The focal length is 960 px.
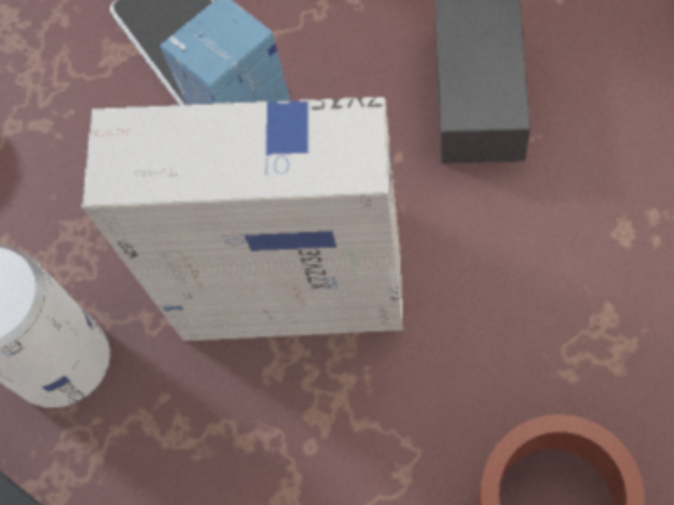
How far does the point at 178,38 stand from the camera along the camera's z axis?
1.820 ft

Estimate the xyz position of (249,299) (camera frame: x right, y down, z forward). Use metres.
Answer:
(-0.053, 0.029, 0.601)

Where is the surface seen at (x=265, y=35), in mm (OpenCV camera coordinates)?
(-39, -122, 550)

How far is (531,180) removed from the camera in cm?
69.4

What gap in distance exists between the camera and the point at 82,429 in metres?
0.651

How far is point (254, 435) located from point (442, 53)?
29.9 cm

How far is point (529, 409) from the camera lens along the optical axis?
0.624m

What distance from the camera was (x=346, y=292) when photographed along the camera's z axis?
59.2 cm

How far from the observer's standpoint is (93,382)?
25.61 inches

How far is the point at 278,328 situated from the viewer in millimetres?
649

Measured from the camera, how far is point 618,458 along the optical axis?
55.7cm

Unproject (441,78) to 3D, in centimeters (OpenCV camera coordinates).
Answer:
(7.5, -12.4, 68.3)

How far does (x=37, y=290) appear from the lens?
1.838 feet
